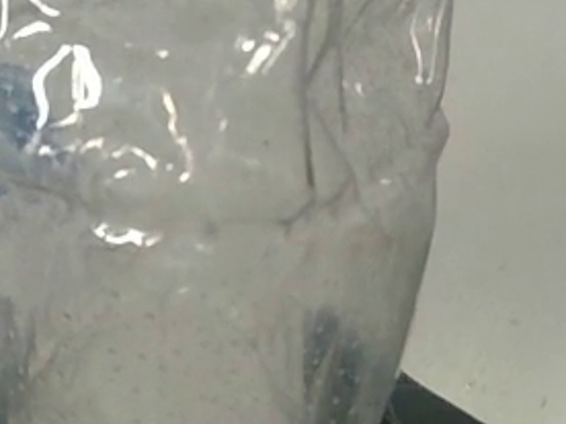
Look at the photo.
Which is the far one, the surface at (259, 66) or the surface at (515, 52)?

That's the surface at (515, 52).

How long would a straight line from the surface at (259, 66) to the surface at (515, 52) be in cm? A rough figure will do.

Best guess: 71 cm.

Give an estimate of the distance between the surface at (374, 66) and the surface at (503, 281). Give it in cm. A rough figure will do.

About 53 cm, straight-line.

